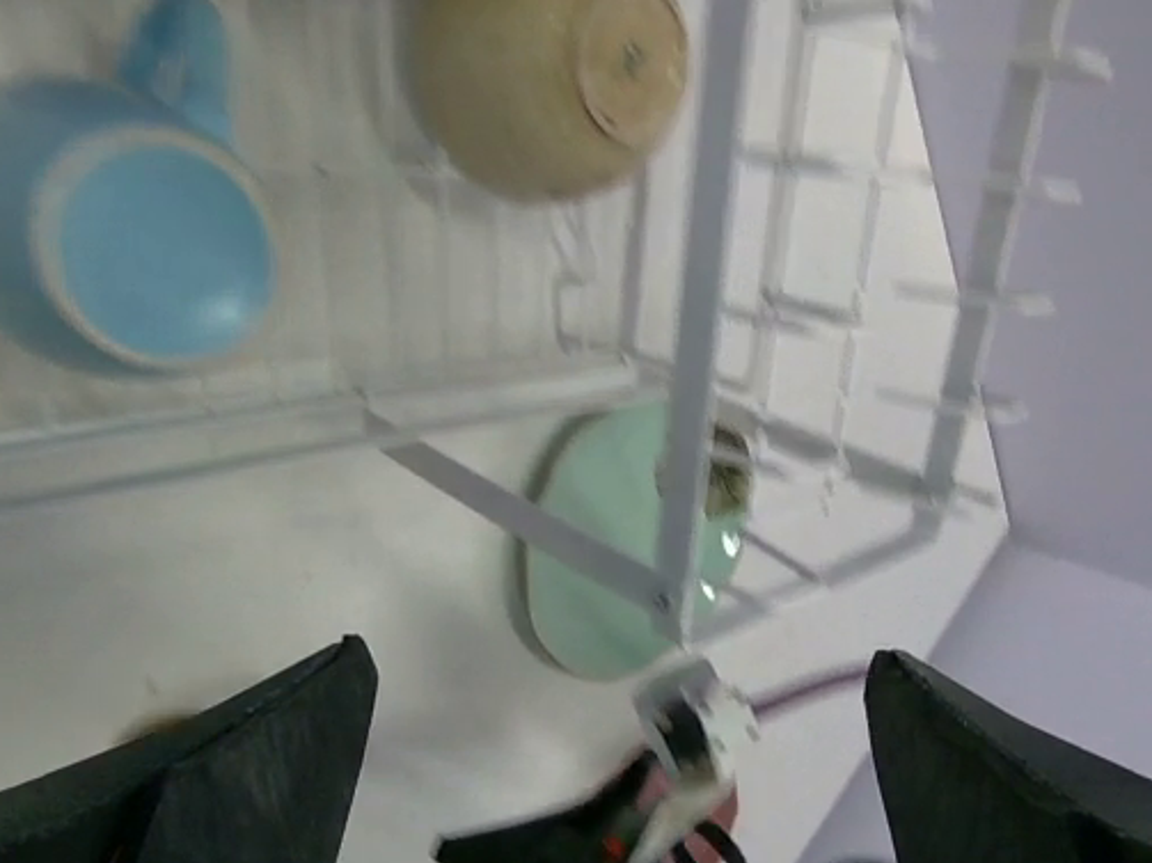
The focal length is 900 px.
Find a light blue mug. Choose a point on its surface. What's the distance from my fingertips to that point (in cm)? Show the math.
Where the fingertips would meet: pixel (618, 662), depth ≈ 14.9 cm
Light blue mug: pixel (95, 216), depth ≈ 20.0 cm
Ahead = object depth - fingertip depth = 20.0 - 14.9 = 5.1 cm
Right of the fingertips ≈ -12.1 cm
Down from the fingertips ≈ -9.4 cm
Total distance = √(ahead² + right² + down²) = √(5.1² + (-12.1)² + (-9.4)²) = 16.1 cm
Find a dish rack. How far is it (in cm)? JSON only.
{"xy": [440, 307], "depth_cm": 43.9}
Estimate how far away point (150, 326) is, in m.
0.21
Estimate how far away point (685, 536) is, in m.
0.25
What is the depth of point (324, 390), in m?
0.41
